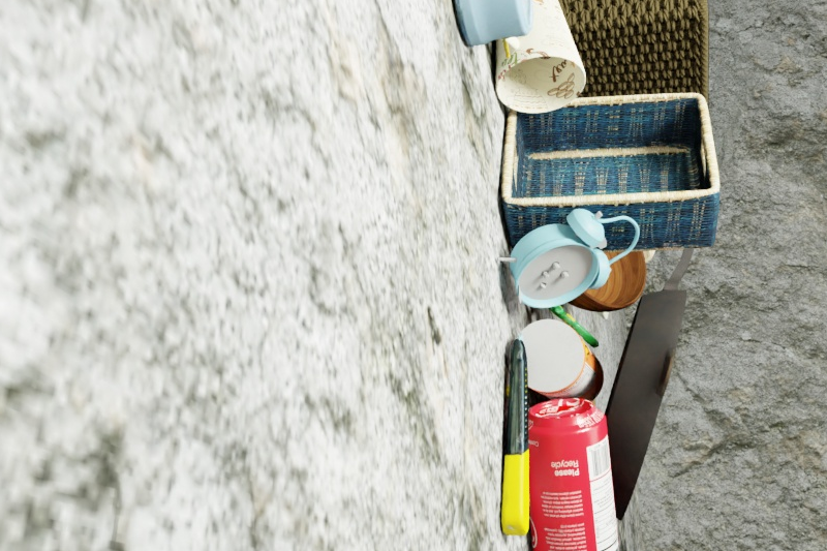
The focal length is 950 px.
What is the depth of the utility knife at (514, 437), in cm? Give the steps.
Edge pixels: (515, 338), (515, 535)
True span across the view ~ 15.5 cm
Apparent span = 535 - 338 = 197 px
Depth = focal length * true span / apparent span = 950 * 15.5 / 197 = 74.7 cm
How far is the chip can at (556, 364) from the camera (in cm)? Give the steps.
Edge pixels: (526, 365), (600, 365)
True span across the view ~ 7.1 cm
Apparent span = 600 - 526 = 74 px
Depth = focal length * true span / apparent span = 950 * 7.1 / 74 = 91.1 cm
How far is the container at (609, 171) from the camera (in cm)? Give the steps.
Edge pixels: (501, 175), (719, 175)
True span across the view ~ 20.0 cm
Apparent span = 719 - 501 = 218 px
Depth = focal length * true span / apparent span = 950 * 20.0 / 218 = 87.2 cm
